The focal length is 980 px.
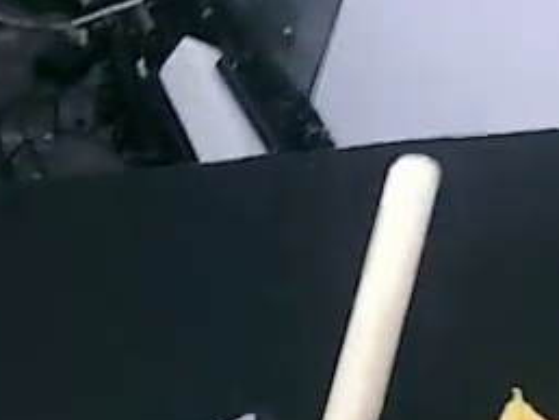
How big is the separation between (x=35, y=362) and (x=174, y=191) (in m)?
0.10

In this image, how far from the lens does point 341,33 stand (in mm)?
1261

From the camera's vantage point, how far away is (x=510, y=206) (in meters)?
0.44

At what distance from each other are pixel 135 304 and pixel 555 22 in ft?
2.15

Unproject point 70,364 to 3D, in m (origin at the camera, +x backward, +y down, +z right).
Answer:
(-0.337, 0.053, -0.071)

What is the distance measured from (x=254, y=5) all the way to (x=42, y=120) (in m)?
0.38

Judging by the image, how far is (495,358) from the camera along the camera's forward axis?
0.38 m

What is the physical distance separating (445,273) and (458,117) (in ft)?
2.22

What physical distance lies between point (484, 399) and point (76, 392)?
0.15m

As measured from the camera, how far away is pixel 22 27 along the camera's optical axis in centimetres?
163.9

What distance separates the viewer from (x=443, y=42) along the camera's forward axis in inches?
41.99

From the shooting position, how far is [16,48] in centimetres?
164.5

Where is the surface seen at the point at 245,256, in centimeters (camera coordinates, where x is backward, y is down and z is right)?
(-38.7, 1.8, -1.3)

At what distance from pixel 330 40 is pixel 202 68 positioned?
234 millimetres

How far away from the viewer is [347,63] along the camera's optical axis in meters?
1.26

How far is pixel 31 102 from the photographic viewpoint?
5.161ft

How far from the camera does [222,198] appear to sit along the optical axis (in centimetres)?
40.5

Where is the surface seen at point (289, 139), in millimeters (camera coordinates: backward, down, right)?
(-1330, -95, 13)
